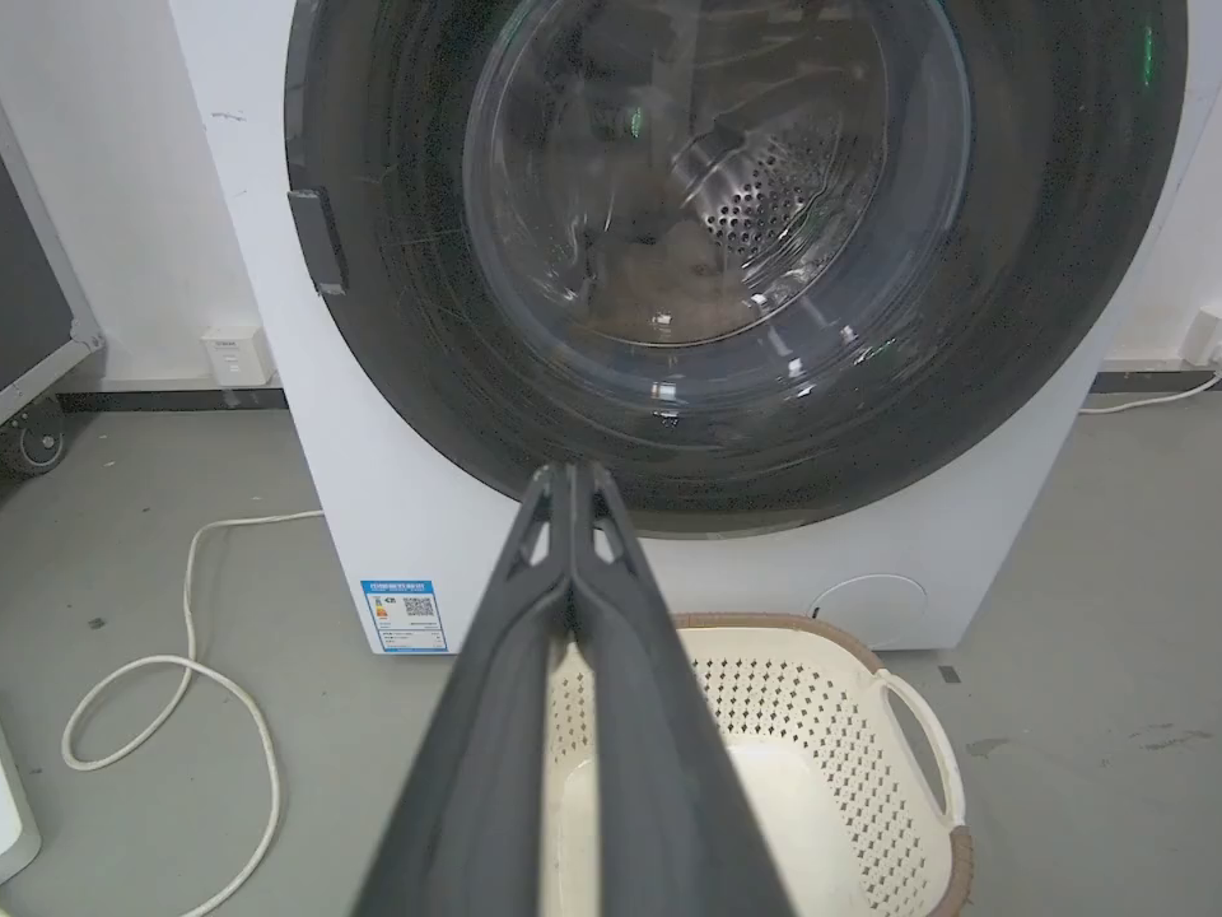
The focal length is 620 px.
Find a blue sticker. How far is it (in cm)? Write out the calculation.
Pixel: (400, 600)
Endpoints: (371, 617), (439, 617)
Size in pixels = 439 - 371 = 68 px
Actual size ~ 6.9 cm
Depth = focal length * actual size / size in pixels = 620 * 6.9 / 68 = 62.9 cm
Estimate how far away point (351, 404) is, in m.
0.473
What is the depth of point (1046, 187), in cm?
33.9
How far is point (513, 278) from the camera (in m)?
0.441
